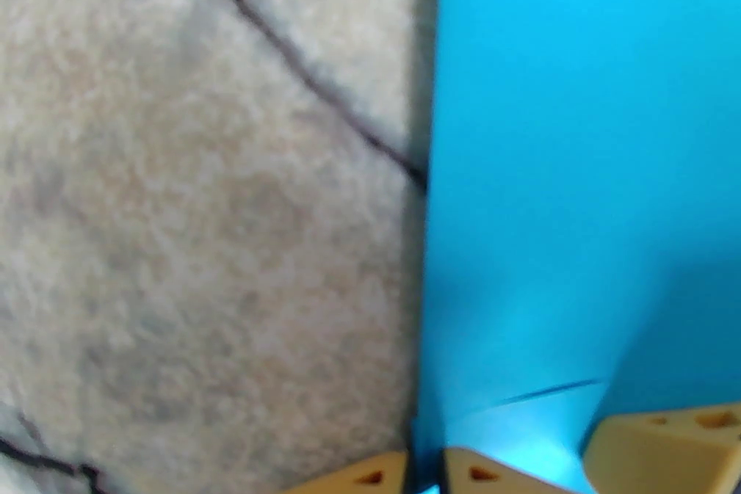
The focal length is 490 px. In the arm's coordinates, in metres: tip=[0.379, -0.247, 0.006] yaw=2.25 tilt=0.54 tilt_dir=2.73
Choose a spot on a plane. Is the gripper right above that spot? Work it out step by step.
Plane: pixel (609, 192)
Going straight down, the gripper lands at: (399, 449)
Gap right in the picture ≈ 0.041 m
Gap up in the picture ≈ 0.051 m
Picture right, in the arm's axes = (cos(yaw), sin(yaw)) = (cos(2.25), sin(2.25)) = (-0.628, 0.778)
Picture up, in the arm's axes = (-sin(yaw), cos(yaw)) = (-0.778, -0.628)
Move = gap right · picture right + gap up · picture up = 0.041 · (-0.628, 0.778) + 0.051 · (-0.778, -0.628) = (-0.065, 0.000) m
New position = tip + move = (0.379, -0.247) + (-0.065, 0.000) = (0.314, -0.247) m
Distance to move = √((-0.065)² + 0.000²) = 0.065 m
Lined up (within 0.02 m)? 0.065 ≥ 0.02, so no
